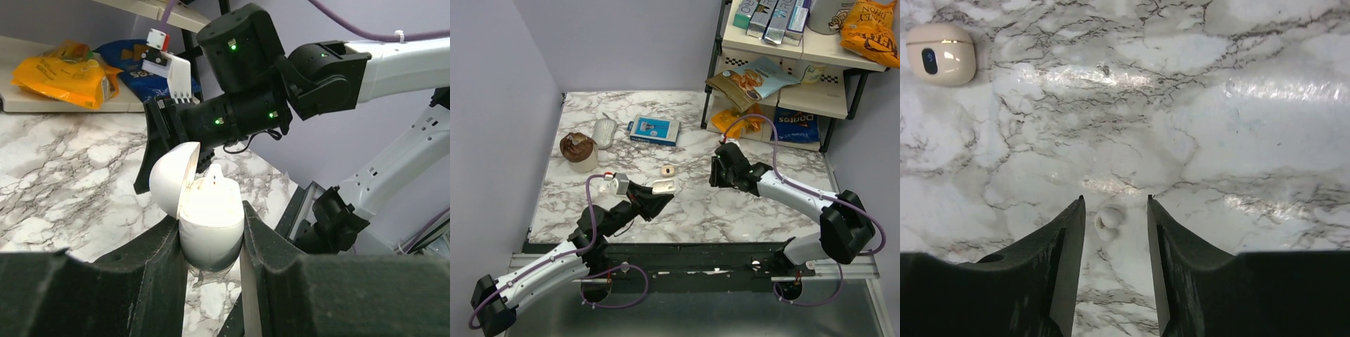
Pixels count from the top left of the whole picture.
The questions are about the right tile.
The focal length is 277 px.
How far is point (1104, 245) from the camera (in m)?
0.236
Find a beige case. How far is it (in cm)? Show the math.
Position in the image: (940, 53)
Edges: (939, 23), (943, 85)
Size in the image = sqrt((943 - 939)^2 + (85 - 23)^2) = 62 px
Actual size ≈ 4.4 cm
Distance = focal length * actual size / size in the image = 277 * 4.4 / 62 = 19.7 cm
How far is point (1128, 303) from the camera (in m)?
0.244
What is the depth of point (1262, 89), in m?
0.184
